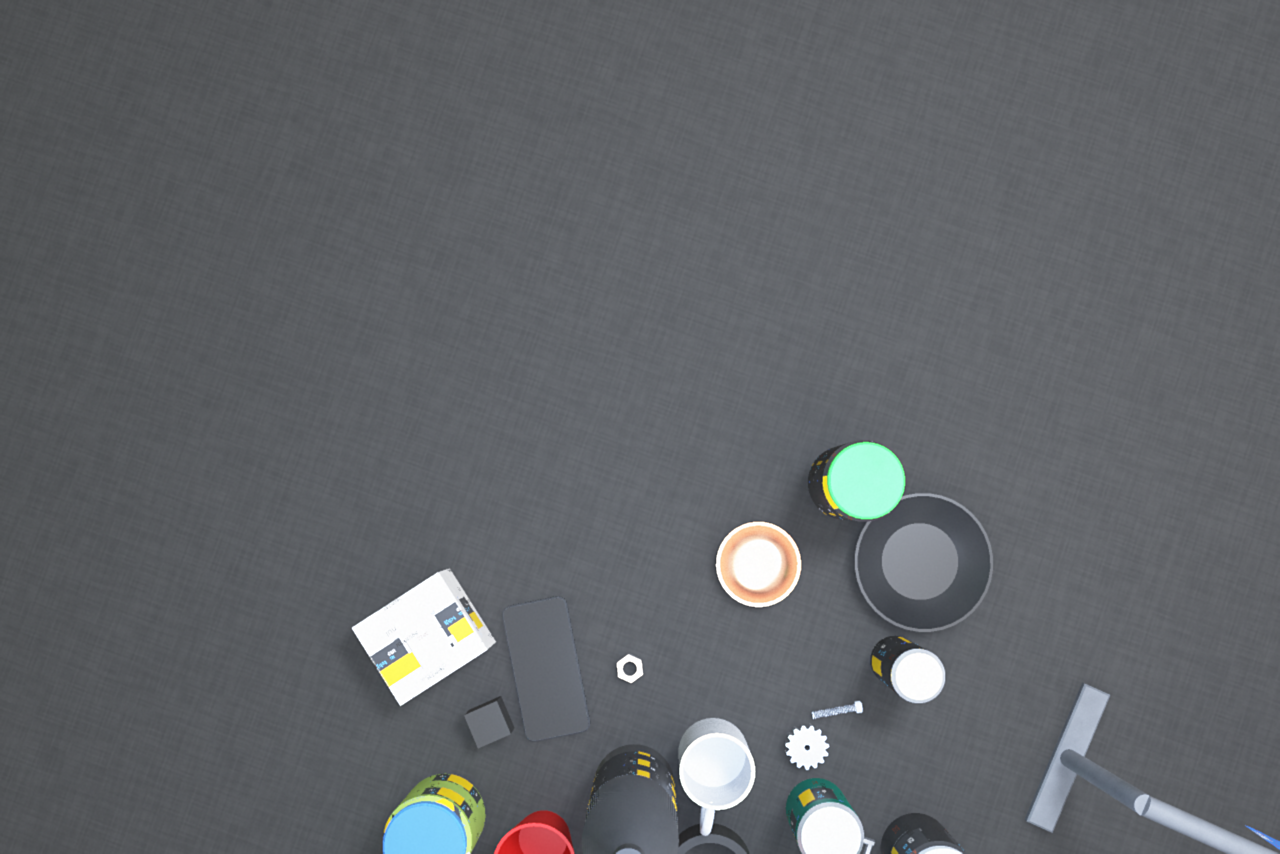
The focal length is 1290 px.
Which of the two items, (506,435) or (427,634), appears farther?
(506,435)

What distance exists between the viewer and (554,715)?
1397 millimetres

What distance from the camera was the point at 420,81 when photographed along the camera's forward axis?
56.96 inches

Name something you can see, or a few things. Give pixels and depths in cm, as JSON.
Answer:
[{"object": "can", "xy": [823, 819], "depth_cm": 127.5}, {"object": "nut", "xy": [623, 673], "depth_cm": 139.3}]

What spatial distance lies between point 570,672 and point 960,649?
0.425 metres

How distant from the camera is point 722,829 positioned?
1377 millimetres

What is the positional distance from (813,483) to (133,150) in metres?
0.840

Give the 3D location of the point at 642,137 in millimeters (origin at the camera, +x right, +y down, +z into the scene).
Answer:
(3, -323, 1440)

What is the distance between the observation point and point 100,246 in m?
1.440

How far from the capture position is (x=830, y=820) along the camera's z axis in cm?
127.5

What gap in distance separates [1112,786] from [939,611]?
0.827 ft

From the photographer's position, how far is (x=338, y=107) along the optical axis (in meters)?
1.446

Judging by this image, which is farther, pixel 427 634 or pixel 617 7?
pixel 617 7

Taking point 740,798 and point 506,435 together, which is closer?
point 740,798

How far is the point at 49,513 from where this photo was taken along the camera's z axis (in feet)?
4.671

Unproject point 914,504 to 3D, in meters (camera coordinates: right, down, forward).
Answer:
(0.297, 0.084, 1.396)

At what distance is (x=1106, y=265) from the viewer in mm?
1426

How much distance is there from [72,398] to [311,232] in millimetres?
322
